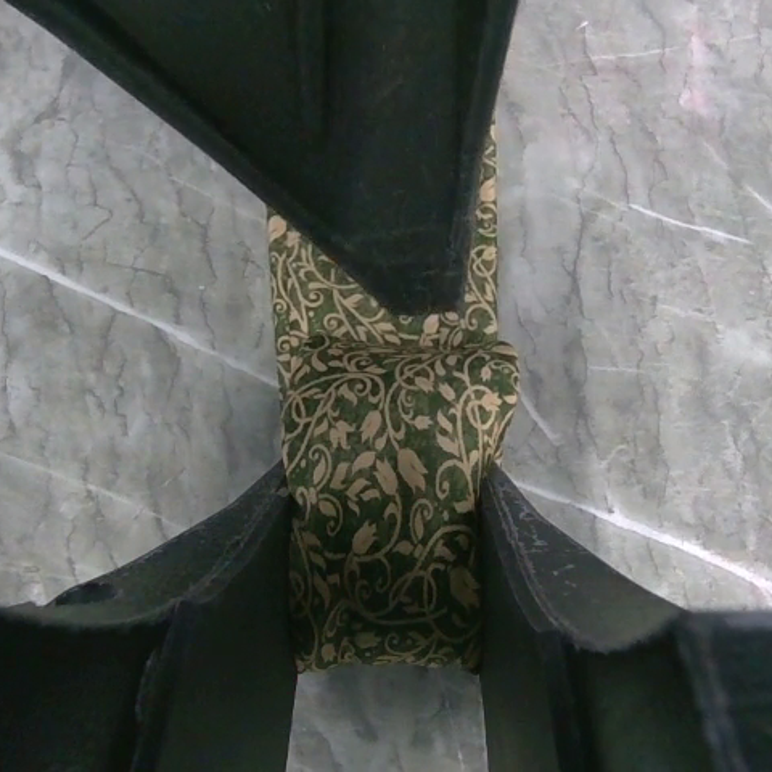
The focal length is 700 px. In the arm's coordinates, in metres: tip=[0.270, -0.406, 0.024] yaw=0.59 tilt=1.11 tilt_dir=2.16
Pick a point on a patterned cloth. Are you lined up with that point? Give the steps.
Patterned cloth: pixel (396, 381)
Where the gripper would land if it went straight down: (397, 471)
Gap right in the picture ≈ -0.001 m
Gap up in the picture ≈ 0.014 m
Picture right, in the arm's axes = (cos(yaw), sin(yaw)) = (cos(0.59), sin(0.59)) = (0.831, 0.556)
Picture up, in the arm's axes = (-sin(yaw), cos(yaw)) = (-0.556, 0.831)
Move = gap right * picture right + gap up * picture up = -0.001 * (0.831, 0.556) + 0.014 * (-0.556, 0.831) = (-0.009, 0.011) m
Target = tip + move = (0.270, -0.406) + (-0.009, 0.011) = (0.261, -0.395) m
Distance to move = sqrt((-0.009)^2 + 0.011^2) = 0.014 m
Lined up (within 0.02 m)? 0.014 < 0.02, so yes
